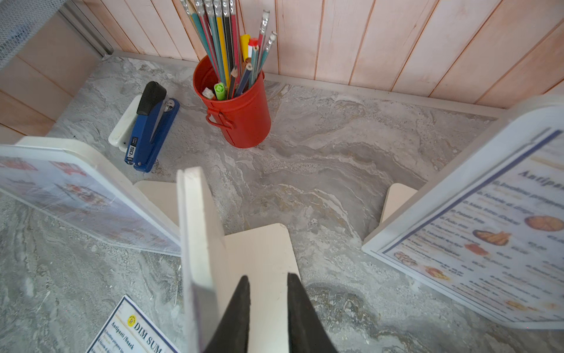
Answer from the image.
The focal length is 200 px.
Question: what's the x/y/z offset of the lilac menu from the fingertips in cm? camera axes: x forward, y left, z up
Answer: (8.8, 18.8, 3.0)

Question: In the camera frame (x forward, y left, z up), what are the coordinates of the blue-and-black stapler if the origin is placed at the point where the gripper's fingertips meet? Use cm.
Answer: (26.5, 22.0, 12.3)

